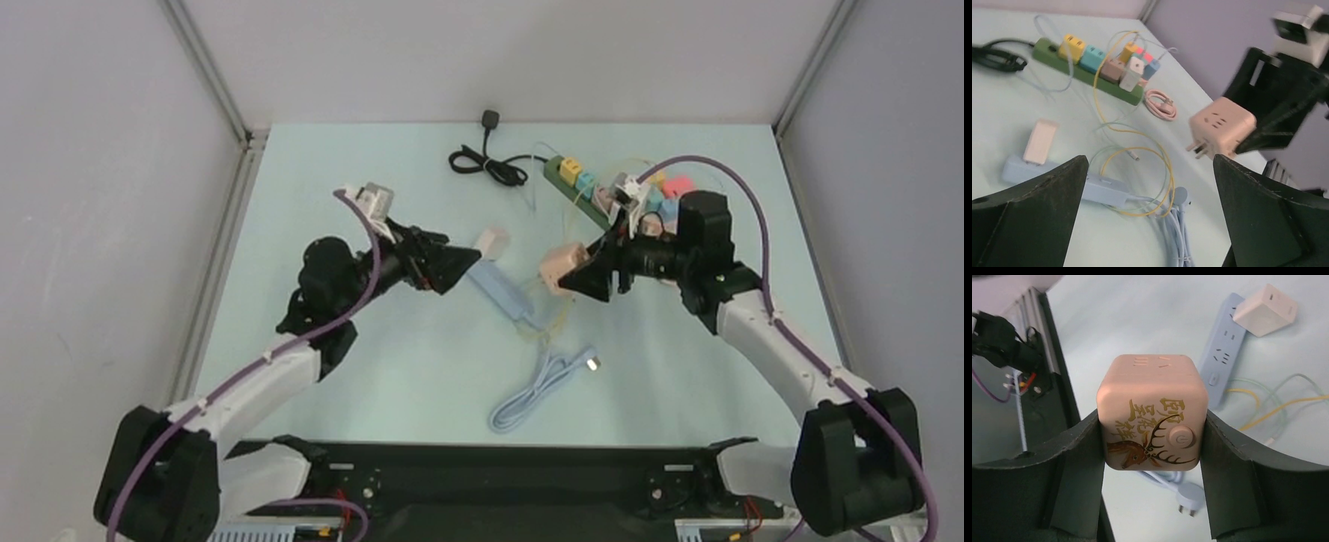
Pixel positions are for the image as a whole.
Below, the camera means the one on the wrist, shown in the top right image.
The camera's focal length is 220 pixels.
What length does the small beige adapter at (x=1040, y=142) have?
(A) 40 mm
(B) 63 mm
B
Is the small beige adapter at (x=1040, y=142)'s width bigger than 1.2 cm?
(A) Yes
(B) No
A
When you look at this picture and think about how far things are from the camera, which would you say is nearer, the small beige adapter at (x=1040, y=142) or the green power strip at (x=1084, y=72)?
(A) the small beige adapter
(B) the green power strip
A
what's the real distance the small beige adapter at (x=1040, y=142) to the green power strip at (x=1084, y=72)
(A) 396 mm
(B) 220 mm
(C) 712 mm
B
